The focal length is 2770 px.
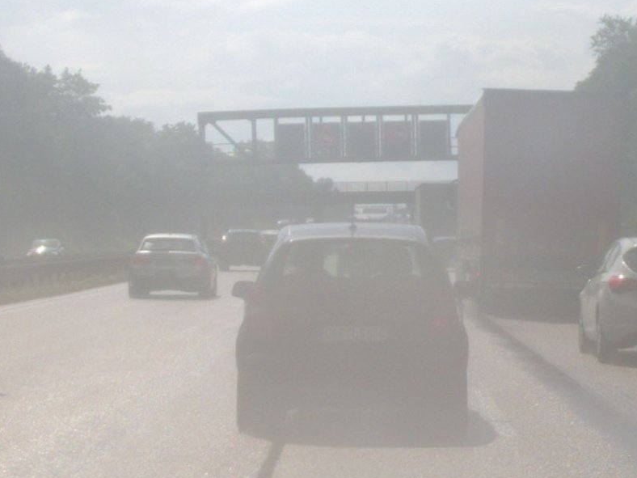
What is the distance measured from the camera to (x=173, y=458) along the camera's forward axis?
18.4 meters

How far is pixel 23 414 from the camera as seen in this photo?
22620mm

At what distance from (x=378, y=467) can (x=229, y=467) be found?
96cm

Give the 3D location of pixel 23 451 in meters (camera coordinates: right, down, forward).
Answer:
(-2.01, 1.44, 18.93)

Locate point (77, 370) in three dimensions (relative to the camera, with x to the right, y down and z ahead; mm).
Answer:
(-2566, 1381, 29510)

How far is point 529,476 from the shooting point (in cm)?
1725

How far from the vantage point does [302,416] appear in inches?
793

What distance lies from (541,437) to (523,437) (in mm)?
256

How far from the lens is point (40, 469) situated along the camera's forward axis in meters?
17.8

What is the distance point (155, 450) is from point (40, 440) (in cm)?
110

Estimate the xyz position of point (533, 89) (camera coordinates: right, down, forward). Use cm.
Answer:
(388, -269, 5012)

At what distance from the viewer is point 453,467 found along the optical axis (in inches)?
703

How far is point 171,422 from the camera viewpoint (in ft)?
72.3

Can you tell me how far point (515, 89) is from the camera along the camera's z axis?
1975 inches

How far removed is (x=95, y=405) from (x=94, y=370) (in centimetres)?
552

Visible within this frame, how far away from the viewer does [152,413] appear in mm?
22766
